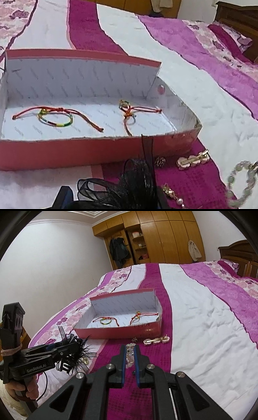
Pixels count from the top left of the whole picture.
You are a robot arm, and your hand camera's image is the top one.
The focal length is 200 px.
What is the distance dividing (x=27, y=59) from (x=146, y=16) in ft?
3.968

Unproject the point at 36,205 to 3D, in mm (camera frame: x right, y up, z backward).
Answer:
(-87, -93, -159)

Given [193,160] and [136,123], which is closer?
[193,160]

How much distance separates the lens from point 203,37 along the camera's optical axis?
4.465ft

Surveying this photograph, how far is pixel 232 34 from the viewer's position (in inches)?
58.69

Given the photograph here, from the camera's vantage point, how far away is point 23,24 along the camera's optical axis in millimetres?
802

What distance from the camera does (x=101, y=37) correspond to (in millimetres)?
796

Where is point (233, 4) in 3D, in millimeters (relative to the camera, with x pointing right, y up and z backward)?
(1032, 1031, -1642)

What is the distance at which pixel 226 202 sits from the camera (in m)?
0.218

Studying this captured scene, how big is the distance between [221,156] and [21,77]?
13.48 inches

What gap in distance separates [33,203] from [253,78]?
1.114 meters

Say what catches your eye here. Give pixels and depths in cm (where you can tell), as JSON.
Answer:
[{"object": "pink box", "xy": [79, 153], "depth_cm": 20.1}, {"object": "pale green bead bracelet", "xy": [241, 185]}, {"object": "gold hair clip", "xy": [193, 159], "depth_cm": 26.7}]

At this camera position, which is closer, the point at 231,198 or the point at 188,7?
the point at 231,198

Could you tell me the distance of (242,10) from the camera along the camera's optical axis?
154.3cm

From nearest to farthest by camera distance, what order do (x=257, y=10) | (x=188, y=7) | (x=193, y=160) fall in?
(x=193, y=160)
(x=257, y=10)
(x=188, y=7)

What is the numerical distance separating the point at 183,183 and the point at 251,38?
64.48 inches

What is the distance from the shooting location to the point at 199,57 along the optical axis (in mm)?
943

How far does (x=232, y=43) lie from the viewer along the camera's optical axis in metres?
1.408
